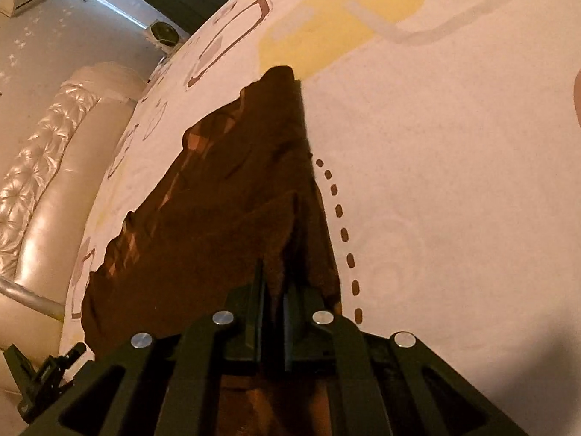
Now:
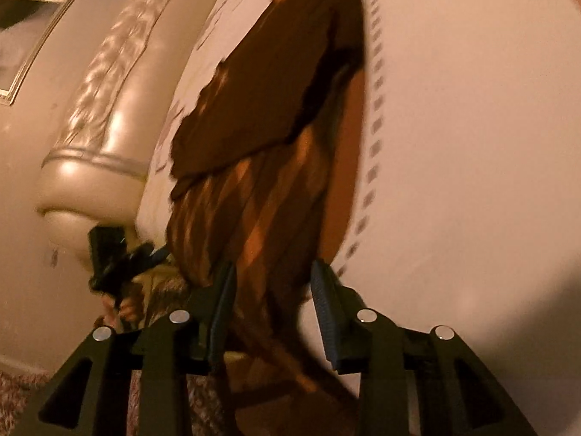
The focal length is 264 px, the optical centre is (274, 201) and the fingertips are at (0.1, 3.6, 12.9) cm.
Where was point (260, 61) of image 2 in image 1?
[173, 241]
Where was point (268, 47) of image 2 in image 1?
[183, 223]
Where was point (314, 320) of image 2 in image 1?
out of view
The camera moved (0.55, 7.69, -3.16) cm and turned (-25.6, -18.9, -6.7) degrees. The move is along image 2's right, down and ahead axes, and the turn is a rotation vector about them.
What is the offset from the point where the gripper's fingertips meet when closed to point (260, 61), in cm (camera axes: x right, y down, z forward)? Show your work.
Same point in image 1: (173, 241)
Lens distortion: too large to triangulate
Estimated depth ≈ 24.6 cm
Right of the camera ≈ -1.4 cm
Down from the camera ≈ -14.5 cm
From the fingertips = (right, down, depth) - fingertips = (-1.4, -14.5, 24.6) - (0.1, 3.6, 12.9) = (-1.5, -18.1, 11.7) cm
Would the fingertips close on that exact spot? no
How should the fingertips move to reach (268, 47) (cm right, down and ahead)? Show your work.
Same point in image 1: (183, 223)
Lens distortion: too large to triangulate
Estimated depth ≈ 23.8 cm
Right of the camera ≈ -0.5 cm
Down from the camera ≈ -15.8 cm
From the fingertips = (right, down, depth) - fingertips = (-0.5, -15.8, 23.8) - (0.1, 3.6, 12.9) = (-0.6, -19.4, 10.9) cm
Would the fingertips close on that exact spot? no
